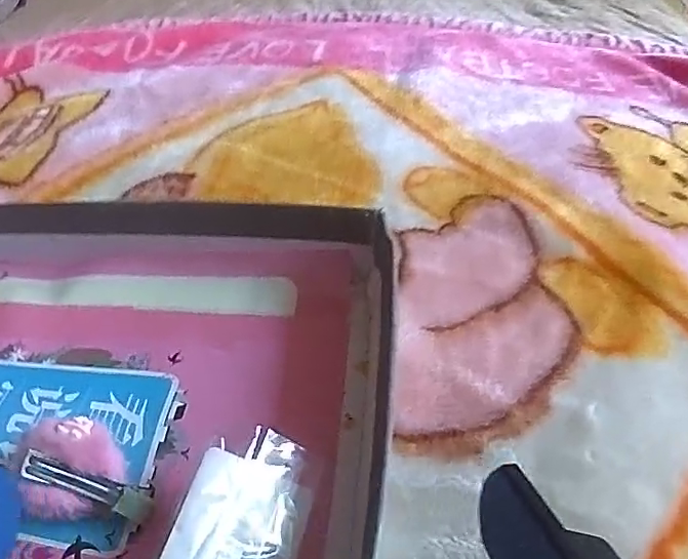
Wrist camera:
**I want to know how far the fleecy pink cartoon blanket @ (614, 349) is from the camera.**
Around 0.264m.

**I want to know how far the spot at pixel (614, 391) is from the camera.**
Around 0.244m.

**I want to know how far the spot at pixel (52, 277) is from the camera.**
Around 0.302m.

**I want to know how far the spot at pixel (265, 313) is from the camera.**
Around 0.283m.

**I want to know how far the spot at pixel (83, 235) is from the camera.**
Around 0.300m.

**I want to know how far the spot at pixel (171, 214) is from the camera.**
Around 0.293m.

